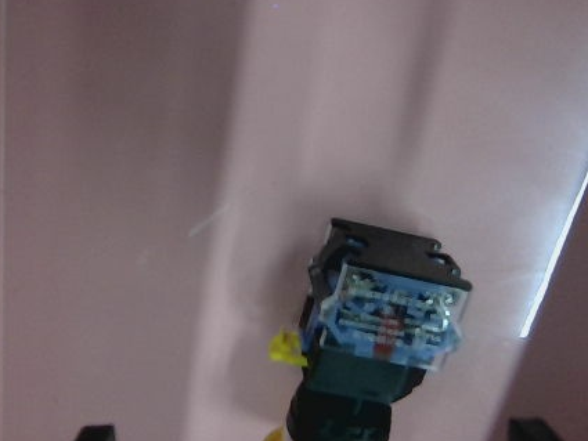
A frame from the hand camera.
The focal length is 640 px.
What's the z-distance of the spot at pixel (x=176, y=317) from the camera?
about 18.9 centimetres

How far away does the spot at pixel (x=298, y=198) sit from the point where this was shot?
about 17.5 centimetres

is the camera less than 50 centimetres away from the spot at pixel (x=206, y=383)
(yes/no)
yes

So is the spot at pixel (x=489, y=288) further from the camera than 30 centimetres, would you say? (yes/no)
no

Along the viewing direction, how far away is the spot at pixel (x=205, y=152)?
about 16.8 centimetres

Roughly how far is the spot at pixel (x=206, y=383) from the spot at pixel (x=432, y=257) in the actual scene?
about 8.1 centimetres

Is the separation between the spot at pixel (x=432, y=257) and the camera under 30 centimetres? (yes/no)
yes

